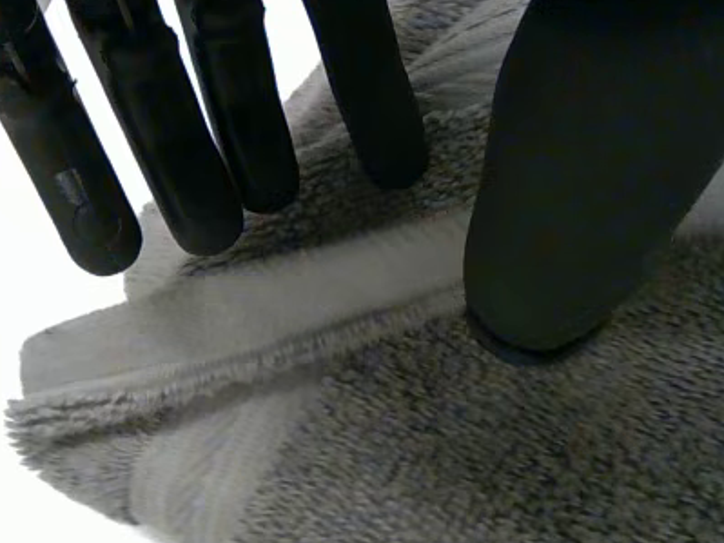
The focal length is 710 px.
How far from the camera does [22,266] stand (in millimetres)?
431

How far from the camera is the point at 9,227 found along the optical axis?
466 millimetres

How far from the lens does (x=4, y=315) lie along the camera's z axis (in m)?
0.417

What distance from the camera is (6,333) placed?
40.7 centimetres

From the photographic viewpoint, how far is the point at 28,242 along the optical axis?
0.443 m
